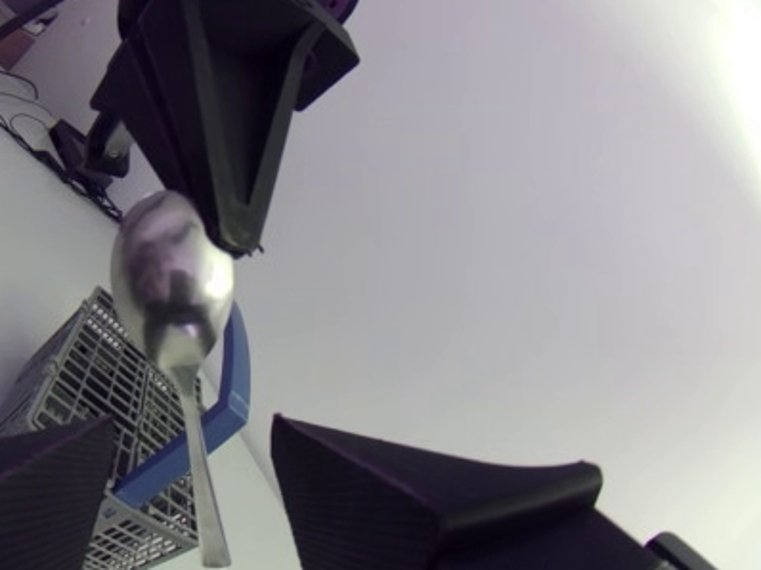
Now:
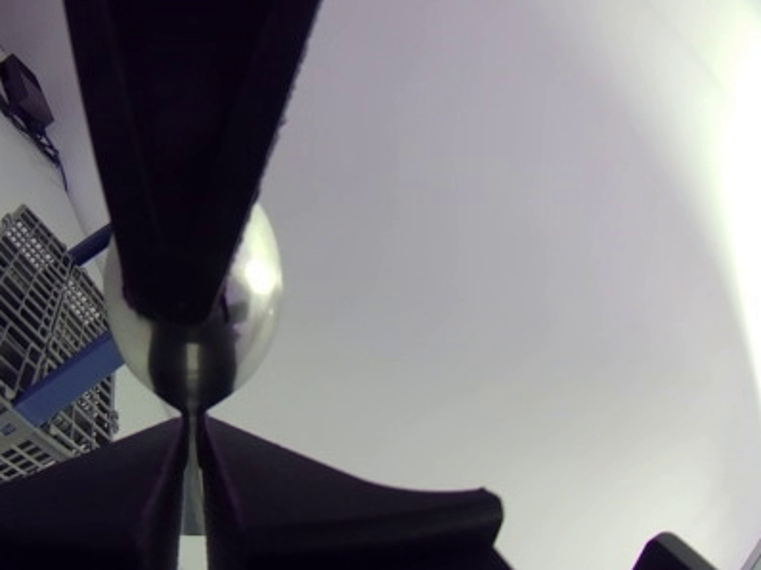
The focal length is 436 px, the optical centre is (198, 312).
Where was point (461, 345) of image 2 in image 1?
[537, 362]
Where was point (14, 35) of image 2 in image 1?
[56, 97]
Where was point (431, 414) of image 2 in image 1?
[513, 435]
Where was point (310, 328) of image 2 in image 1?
[389, 363]
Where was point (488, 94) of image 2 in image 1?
[530, 97]
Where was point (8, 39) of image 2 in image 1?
[53, 103]
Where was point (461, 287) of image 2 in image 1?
[531, 303]
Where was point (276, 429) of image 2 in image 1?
hidden
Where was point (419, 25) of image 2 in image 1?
[451, 36]
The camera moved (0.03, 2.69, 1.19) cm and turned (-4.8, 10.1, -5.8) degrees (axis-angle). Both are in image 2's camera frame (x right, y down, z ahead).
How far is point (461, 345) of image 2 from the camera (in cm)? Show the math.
Match in image 1: (537, 362)
Lens distortion: too large to triangulate
Depth ≈ 61.2 cm
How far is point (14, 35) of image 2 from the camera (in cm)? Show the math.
Match in image 1: (56, 97)
Lens distortion: too large to triangulate
Depth ≈ 120.3 cm
